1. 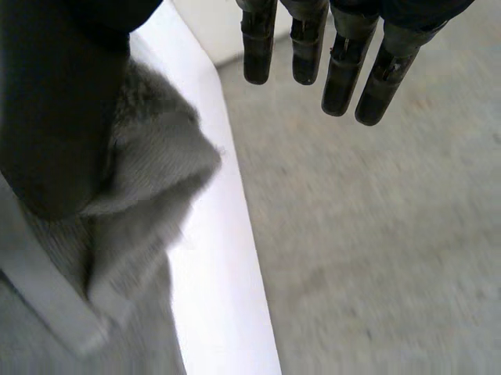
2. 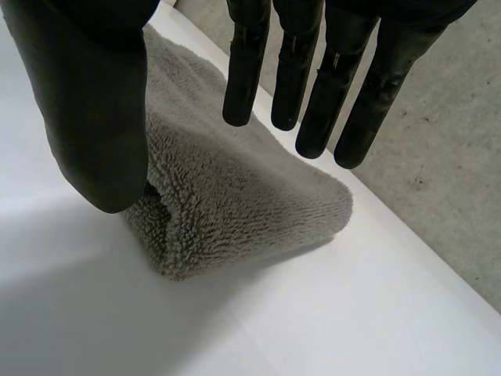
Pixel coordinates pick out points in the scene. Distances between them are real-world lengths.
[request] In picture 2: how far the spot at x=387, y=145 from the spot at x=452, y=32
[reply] 22.2 cm
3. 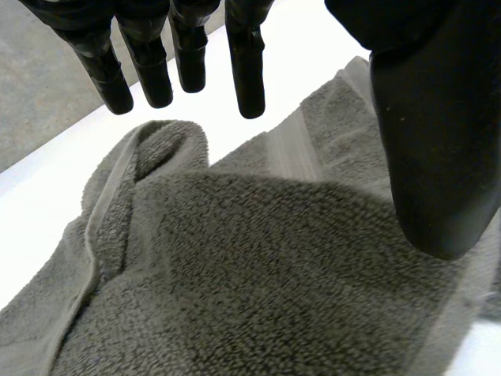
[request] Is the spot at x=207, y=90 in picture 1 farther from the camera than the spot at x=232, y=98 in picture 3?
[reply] yes
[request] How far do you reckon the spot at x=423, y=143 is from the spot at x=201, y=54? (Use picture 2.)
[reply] 47.5 cm
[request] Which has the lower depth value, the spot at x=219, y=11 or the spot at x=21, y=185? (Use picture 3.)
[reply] the spot at x=21, y=185
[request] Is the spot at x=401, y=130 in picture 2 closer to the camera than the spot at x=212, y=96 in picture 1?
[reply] yes
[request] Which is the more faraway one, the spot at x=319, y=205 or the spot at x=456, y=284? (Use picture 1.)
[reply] the spot at x=319, y=205
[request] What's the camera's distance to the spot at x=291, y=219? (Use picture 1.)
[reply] 63.9 cm
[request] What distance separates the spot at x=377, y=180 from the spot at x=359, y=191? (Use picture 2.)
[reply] 8.5 cm
